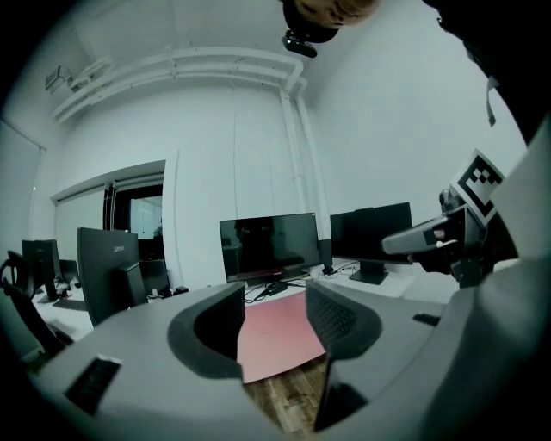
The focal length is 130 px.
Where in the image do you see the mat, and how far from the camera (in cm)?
[277,340], 34.4 cm

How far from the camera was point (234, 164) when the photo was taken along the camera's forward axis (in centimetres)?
98.0

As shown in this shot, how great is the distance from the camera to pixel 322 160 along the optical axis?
1.245 meters

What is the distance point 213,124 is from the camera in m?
0.952

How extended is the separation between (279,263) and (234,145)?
1.000 m

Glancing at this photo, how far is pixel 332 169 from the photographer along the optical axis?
4.121ft

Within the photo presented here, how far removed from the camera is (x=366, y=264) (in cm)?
75.0

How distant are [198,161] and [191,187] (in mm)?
222

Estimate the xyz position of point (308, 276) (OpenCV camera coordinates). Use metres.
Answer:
(0.232, 0.415, 0.882)

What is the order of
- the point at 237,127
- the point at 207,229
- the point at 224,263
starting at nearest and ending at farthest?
the point at 224,263, the point at 207,229, the point at 237,127

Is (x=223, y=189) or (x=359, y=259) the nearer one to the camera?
(x=359, y=259)

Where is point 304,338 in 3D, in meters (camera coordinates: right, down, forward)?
(0.093, 0.397, 0.341)

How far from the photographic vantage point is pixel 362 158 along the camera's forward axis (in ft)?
3.036

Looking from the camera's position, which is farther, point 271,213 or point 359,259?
point 271,213

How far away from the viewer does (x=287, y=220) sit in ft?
2.681

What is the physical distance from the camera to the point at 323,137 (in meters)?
1.311

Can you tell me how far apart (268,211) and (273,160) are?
0.464 meters

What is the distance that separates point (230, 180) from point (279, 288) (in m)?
0.851
